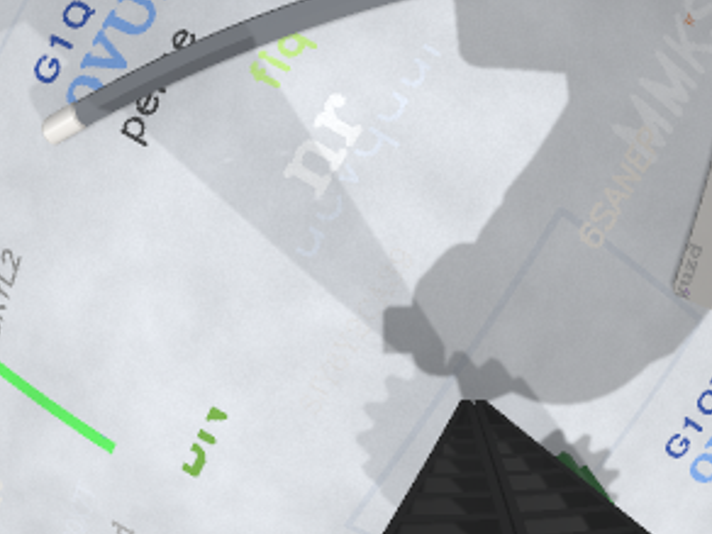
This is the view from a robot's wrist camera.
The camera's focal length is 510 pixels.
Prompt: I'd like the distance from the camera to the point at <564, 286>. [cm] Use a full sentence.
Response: From the viewpoint of this photo, the point at <564, 286> is 13.8 cm away.

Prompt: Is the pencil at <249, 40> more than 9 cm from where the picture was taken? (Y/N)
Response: Y

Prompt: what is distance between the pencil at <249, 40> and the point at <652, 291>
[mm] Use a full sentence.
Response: The 3D distance between the pencil at <249, 40> and the point at <652, 291> comes to 135 mm.

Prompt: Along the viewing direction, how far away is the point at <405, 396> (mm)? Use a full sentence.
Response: From where the picture was taken, the point at <405, 396> is about 145 mm away.

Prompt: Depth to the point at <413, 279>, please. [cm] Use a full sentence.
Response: The distance between the lens and the point at <413, 279> is 13.9 cm.

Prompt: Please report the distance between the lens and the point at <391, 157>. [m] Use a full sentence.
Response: The point at <391, 157> lies at roughly 0.135 m from the camera.

